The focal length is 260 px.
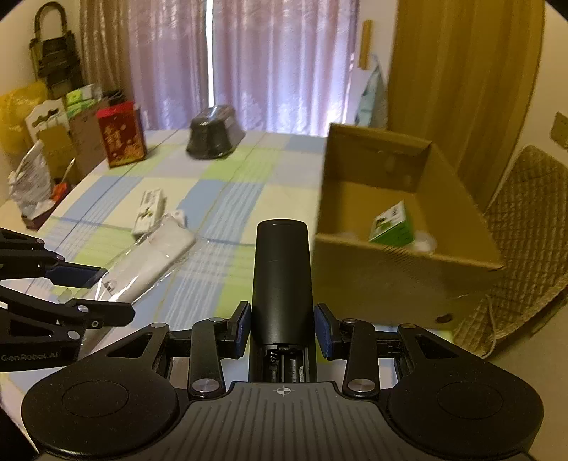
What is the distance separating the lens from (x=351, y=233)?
0.431m

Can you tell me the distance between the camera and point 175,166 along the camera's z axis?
22.77 inches

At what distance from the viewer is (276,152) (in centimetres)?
62.9

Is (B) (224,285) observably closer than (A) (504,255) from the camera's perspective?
Yes

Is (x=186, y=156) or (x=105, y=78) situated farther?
(x=105, y=78)

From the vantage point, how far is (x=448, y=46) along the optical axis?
1.475 ft

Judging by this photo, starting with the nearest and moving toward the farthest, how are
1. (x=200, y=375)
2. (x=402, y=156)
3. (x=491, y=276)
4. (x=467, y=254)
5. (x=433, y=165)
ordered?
1. (x=200, y=375)
2. (x=491, y=276)
3. (x=467, y=254)
4. (x=433, y=165)
5. (x=402, y=156)

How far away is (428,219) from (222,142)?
0.486 meters

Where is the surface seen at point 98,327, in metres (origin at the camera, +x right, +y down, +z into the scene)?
(-0.115, 0.051, 0.130)

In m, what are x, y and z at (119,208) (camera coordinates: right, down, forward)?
(-0.332, -0.074, 0.460)

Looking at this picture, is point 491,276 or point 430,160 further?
point 430,160

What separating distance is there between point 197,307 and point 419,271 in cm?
26.2

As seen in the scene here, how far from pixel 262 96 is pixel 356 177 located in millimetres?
1178

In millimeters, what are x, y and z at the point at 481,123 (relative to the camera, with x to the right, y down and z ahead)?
(602, -371, 578)

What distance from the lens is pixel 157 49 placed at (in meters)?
1.150

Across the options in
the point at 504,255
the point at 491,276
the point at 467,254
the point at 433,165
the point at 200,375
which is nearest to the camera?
the point at 200,375

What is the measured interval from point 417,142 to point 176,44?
4.943ft

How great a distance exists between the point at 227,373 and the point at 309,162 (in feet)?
1.613

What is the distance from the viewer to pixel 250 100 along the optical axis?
4.637 ft

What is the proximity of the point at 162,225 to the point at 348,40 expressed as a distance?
1430 mm

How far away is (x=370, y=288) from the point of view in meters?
0.260

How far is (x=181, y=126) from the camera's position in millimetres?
1526

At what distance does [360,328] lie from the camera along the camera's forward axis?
0.091m
